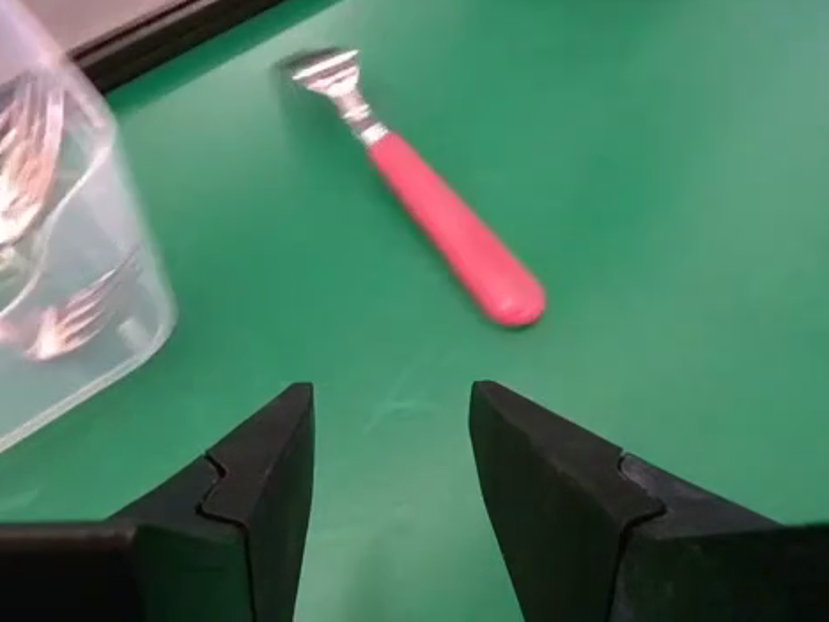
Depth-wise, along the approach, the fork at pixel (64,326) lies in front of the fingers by 5.9 centimetres.
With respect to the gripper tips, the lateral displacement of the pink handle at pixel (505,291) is 4.7 centimetres to the right.
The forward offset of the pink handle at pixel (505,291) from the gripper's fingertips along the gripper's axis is 9.2 centimetres.
